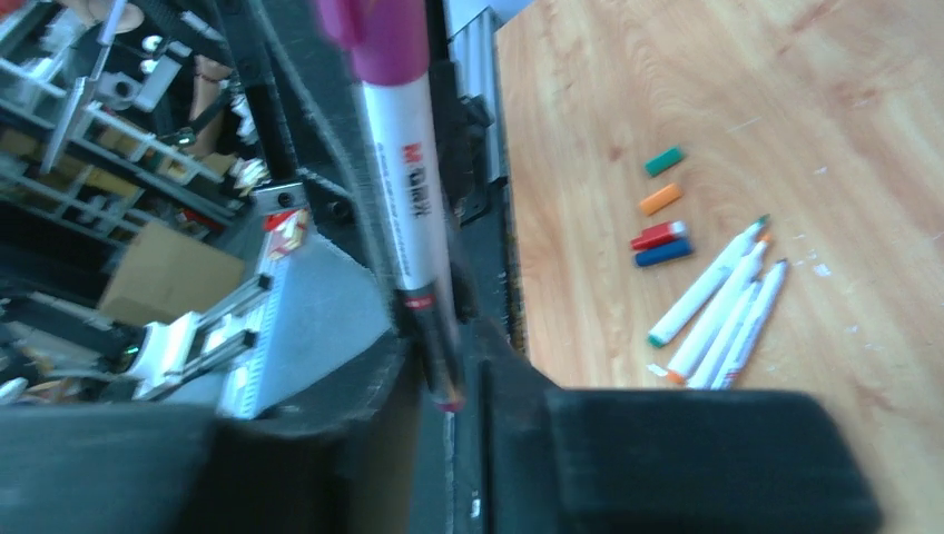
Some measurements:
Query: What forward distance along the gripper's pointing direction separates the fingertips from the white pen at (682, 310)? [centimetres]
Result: 10cm from the fingertips.
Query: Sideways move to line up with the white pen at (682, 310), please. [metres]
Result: 0.15m to the right to line up with the white pen at (682, 310).
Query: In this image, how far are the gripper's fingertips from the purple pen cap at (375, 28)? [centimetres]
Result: The purple pen cap at (375, 28) is 10cm away.
